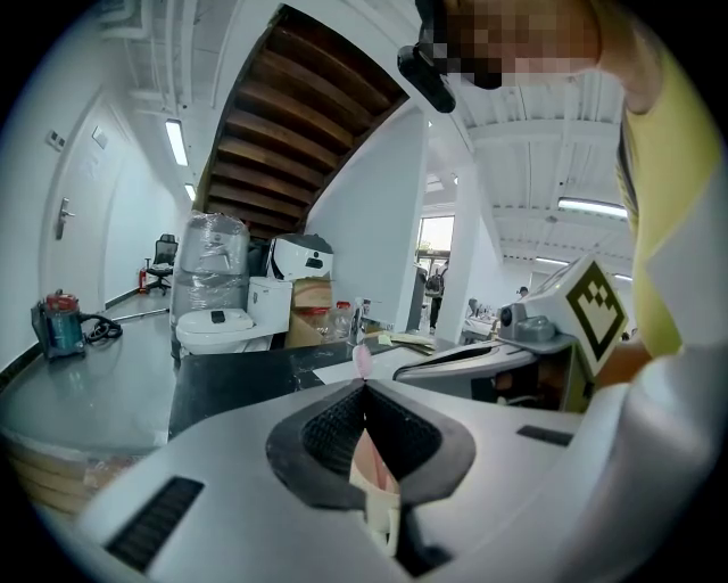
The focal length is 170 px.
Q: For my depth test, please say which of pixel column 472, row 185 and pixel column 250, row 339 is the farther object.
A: Pixel column 472, row 185
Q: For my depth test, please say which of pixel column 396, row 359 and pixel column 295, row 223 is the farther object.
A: Pixel column 295, row 223
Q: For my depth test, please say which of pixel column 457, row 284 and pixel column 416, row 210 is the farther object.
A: Pixel column 457, row 284
